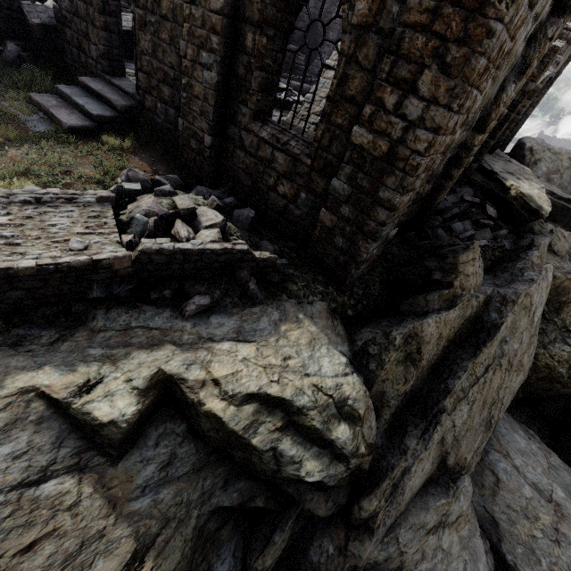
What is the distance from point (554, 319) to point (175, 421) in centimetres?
1629

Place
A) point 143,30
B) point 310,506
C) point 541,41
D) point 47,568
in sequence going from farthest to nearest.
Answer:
point 143,30 → point 541,41 → point 310,506 → point 47,568

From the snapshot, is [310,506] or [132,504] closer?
[132,504]

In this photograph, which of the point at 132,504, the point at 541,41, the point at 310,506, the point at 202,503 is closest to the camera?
the point at 132,504

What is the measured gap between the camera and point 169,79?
26.1 feet

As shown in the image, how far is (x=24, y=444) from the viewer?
331 cm

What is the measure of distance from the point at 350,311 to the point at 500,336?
5.14 meters

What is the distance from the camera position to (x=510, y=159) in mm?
15695

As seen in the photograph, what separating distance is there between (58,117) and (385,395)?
447 inches

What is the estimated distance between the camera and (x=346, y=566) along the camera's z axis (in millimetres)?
4895

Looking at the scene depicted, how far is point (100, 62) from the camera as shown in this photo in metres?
9.49

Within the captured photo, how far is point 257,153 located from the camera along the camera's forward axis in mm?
7035

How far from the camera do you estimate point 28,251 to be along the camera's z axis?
4137 mm

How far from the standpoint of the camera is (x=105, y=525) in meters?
3.48

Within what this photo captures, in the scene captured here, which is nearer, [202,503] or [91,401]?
[91,401]

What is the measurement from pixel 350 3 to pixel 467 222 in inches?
368

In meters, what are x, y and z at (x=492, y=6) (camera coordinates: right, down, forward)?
(2.53, -3.42, 3.50)

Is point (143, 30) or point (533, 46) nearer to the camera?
point (533, 46)

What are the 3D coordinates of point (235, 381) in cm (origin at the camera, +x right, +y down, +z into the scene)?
(-78, 148, 442)

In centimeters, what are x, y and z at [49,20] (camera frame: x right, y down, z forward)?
(-854, -961, 1034)

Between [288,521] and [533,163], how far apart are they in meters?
24.7

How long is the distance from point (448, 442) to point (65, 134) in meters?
13.3

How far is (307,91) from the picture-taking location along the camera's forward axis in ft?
58.6
